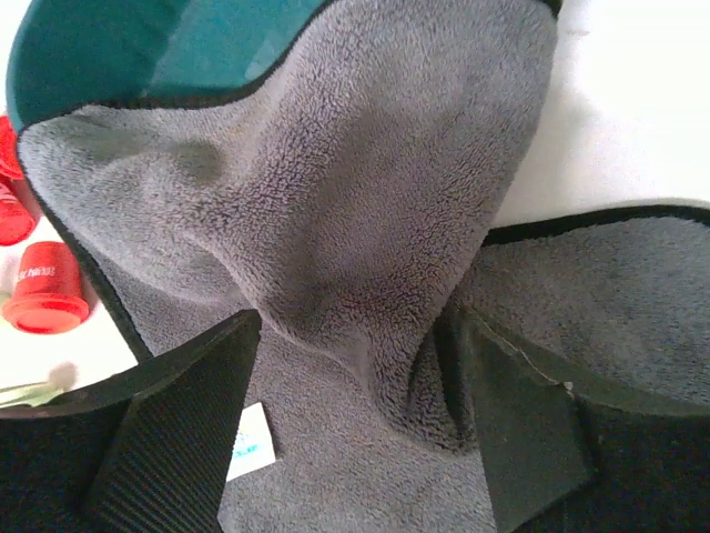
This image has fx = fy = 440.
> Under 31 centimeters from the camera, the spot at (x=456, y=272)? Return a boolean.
true
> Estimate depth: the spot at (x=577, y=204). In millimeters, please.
roughly 166 millimeters
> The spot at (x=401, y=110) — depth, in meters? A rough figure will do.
roughly 0.14 meters
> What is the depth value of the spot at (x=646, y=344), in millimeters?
roughly 150 millimeters
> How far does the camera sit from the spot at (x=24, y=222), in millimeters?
roughly 252 millimeters
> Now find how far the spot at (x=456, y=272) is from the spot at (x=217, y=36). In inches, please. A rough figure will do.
roughly 7 inches
